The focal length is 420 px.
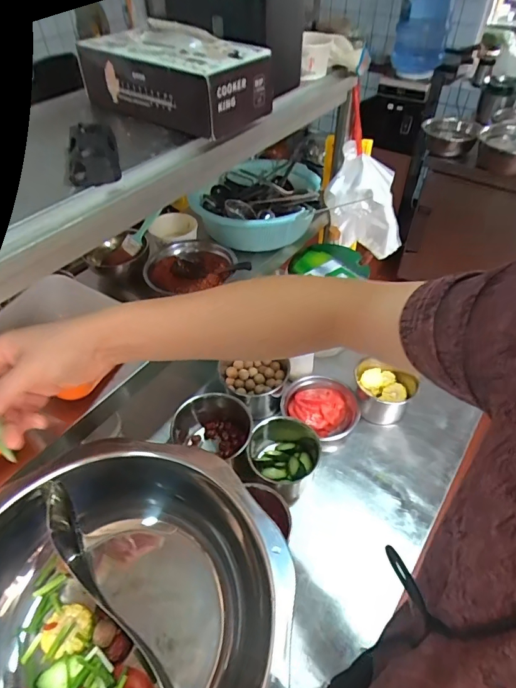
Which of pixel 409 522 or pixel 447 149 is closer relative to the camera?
pixel 409 522

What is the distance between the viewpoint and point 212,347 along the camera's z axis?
44.8 cm

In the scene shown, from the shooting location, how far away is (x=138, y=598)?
483 millimetres

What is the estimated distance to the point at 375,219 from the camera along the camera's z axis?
3.086ft

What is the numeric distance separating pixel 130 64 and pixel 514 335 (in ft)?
1.757

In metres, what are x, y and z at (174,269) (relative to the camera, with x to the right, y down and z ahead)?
(-0.153, -0.137, 0.771)

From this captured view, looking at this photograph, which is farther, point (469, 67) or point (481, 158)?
point (469, 67)

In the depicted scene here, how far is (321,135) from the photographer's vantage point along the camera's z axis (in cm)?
246.1

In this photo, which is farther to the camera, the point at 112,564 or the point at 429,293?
the point at 112,564

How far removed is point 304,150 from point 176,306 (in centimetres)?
237.0

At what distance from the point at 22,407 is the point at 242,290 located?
25.5 cm

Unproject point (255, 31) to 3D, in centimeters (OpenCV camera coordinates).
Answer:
(-0.3, -40.1, 54.3)

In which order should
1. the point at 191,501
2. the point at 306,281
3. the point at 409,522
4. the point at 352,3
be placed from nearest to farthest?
the point at 306,281 → the point at 191,501 → the point at 409,522 → the point at 352,3

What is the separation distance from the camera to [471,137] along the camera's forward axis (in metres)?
1.659

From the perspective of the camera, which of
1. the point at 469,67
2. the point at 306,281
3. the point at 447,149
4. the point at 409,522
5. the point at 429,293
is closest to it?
the point at 429,293

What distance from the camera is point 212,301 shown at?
16.96 inches

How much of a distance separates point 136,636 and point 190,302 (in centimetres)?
36.4

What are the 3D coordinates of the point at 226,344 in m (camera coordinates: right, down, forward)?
(-0.034, 0.001, 0.447)

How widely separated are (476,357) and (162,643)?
0.438 m

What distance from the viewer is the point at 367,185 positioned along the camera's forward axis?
88.1 centimetres

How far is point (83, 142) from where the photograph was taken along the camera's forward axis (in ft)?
1.523

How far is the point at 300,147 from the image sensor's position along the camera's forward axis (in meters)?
2.481

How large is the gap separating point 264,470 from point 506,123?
5.838 feet
